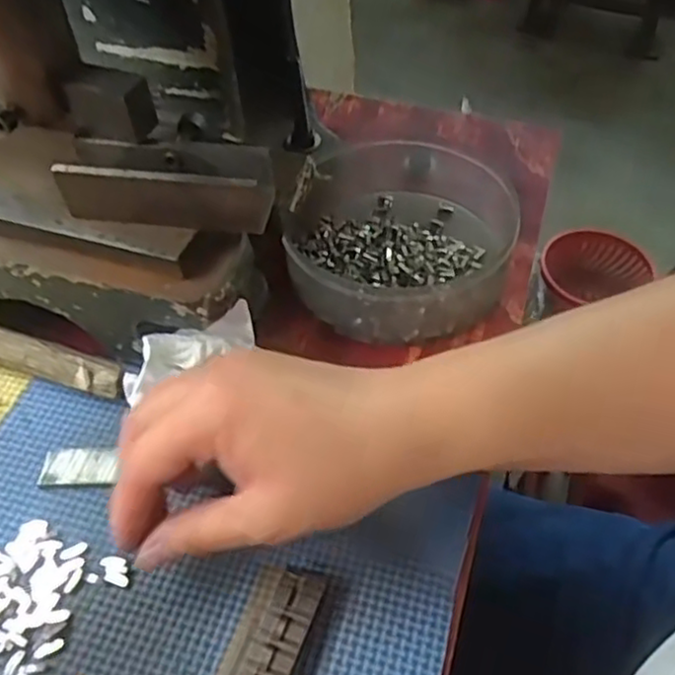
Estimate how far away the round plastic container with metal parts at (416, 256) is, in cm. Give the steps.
Opposite edges: (283, 239), (517, 239)
Real size ≈ 14.3 cm
Size in pixels = 517 − 283 = 234 px
Focal length ≈ 680 px
Depth = focal length × real size ÷ size in pixels = 680 × 14.3 ÷ 234 = 41.6 cm
